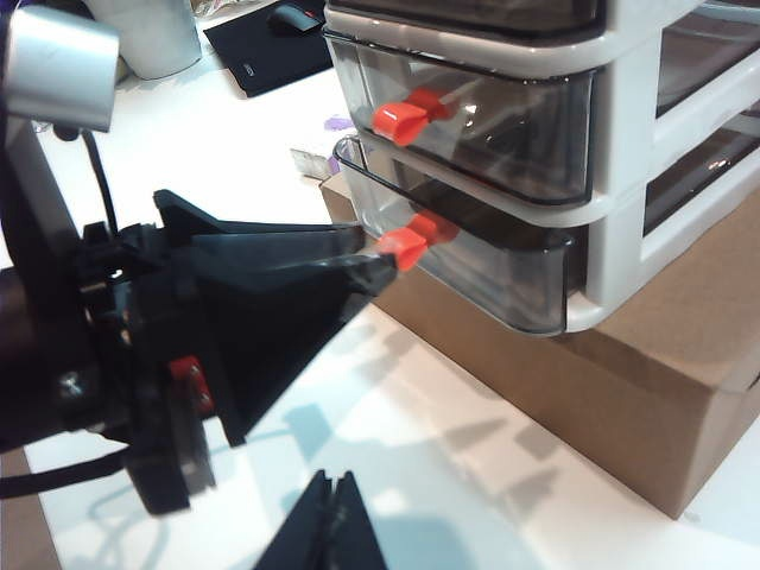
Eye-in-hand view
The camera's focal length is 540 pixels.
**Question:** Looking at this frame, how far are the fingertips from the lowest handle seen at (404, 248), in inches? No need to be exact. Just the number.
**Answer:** 5

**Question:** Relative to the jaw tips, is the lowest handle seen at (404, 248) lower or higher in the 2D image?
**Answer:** higher

